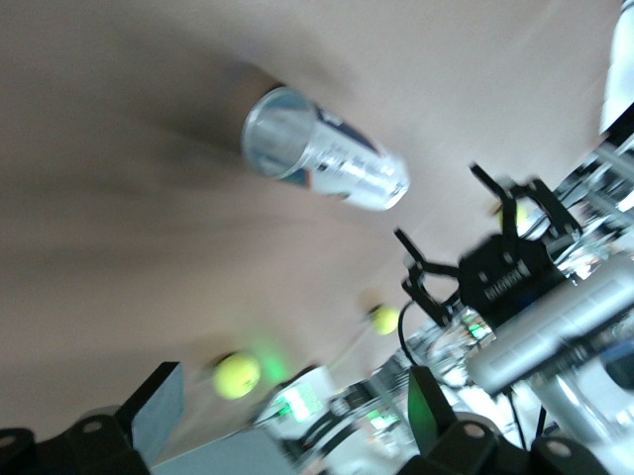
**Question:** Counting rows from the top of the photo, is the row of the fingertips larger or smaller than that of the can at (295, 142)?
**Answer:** larger

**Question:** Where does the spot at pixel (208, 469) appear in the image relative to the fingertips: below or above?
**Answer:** below

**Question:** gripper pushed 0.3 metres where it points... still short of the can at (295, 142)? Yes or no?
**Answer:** no

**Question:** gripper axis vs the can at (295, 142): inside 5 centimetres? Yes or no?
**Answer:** no

